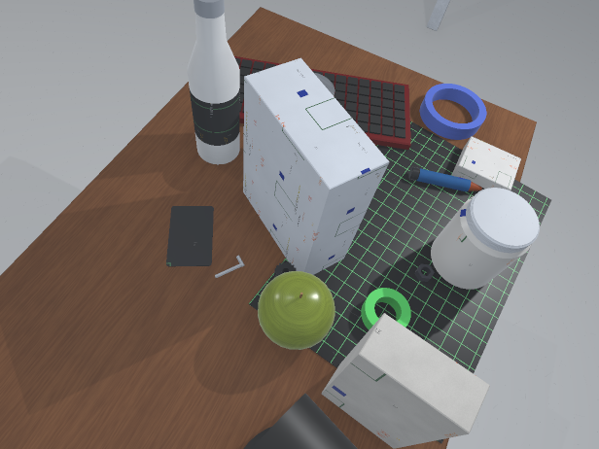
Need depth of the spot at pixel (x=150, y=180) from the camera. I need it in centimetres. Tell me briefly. It's 58.2 cm away.
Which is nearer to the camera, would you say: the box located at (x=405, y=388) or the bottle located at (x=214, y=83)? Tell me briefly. That would be the box.
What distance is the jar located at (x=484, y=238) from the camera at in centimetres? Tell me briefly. Depth: 46.3 cm.
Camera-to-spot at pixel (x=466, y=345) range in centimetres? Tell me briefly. Approximately 51.6 cm.
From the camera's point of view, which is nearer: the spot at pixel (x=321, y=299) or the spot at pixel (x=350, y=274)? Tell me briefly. The spot at pixel (x=321, y=299) is closest.
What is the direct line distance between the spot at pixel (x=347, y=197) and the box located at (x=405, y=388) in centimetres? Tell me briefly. roughly 16.9 cm
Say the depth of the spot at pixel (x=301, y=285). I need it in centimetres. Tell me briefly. 44.8 cm.
